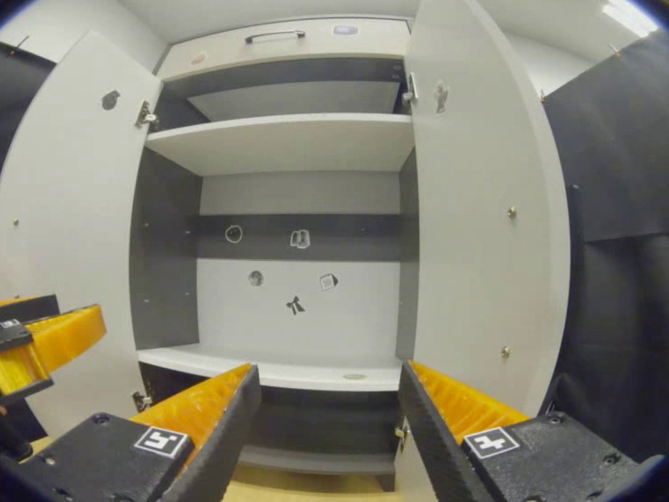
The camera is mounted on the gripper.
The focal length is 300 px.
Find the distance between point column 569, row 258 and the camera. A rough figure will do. 12 cm
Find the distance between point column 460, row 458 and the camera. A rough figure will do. 6 cm
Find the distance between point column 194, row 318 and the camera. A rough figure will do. 67 cm
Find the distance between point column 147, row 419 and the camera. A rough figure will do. 8 cm
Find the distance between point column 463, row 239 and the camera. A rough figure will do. 24 cm
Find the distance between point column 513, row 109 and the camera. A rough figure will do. 14 cm
